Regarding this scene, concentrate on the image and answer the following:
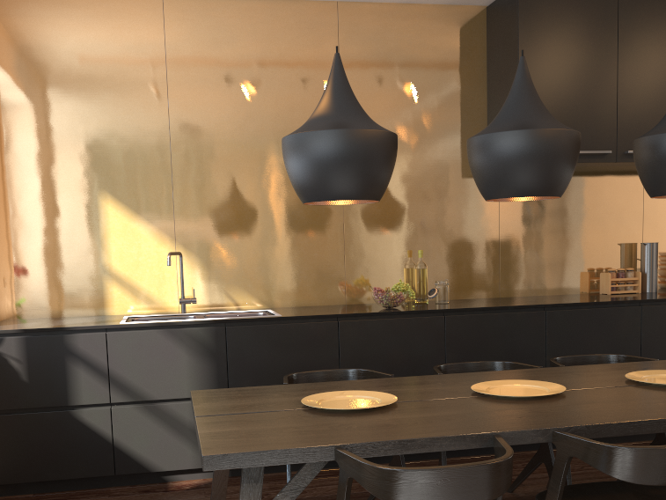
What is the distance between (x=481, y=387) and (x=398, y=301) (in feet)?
5.21

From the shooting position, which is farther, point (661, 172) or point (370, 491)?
point (661, 172)

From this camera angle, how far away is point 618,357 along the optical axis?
3.95 metres

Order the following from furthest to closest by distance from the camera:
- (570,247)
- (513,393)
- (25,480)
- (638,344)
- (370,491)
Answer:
(570,247) → (638,344) → (25,480) → (513,393) → (370,491)

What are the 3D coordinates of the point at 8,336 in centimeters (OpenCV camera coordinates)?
(-168, 45, 399)

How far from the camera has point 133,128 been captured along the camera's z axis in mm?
4801

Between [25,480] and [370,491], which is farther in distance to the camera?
[25,480]

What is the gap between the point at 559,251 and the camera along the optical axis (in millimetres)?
5387

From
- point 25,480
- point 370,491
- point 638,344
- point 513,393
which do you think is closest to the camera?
point 370,491

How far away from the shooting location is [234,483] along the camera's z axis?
4.10m

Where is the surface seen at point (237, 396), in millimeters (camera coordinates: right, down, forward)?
(-380, 579, 3037)

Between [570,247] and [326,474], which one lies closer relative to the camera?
[326,474]

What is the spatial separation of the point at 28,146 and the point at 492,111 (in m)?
2.89

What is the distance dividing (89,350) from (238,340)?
790mm

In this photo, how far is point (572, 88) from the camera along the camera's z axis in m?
4.89

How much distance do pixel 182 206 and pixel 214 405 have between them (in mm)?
2213

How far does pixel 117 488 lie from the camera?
4.06m

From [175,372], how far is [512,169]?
2.21 metres

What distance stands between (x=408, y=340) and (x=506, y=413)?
1843 mm

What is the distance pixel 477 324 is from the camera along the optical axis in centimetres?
451

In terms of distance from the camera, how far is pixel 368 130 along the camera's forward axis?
8.66ft

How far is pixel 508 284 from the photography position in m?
5.31

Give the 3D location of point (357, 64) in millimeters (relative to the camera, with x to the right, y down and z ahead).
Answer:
(155, -1163, 5097)
